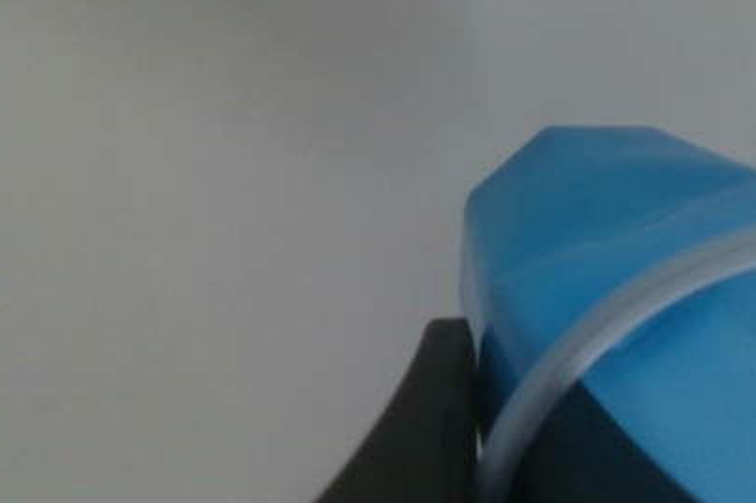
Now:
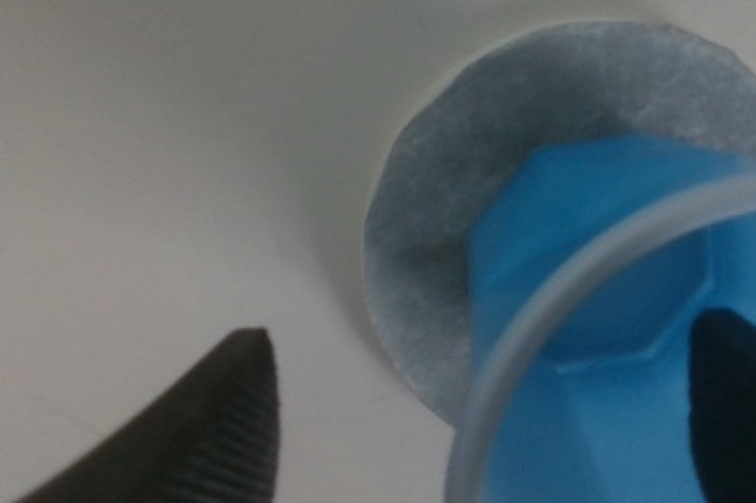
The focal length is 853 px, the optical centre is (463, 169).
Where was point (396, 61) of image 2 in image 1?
out of view
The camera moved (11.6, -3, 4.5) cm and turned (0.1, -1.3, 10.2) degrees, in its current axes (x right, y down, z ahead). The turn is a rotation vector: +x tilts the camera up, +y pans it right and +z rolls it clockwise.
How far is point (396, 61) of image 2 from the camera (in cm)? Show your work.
Same point in image 1: out of view, so can't triangulate
Estimated depth ~ 15.5 cm
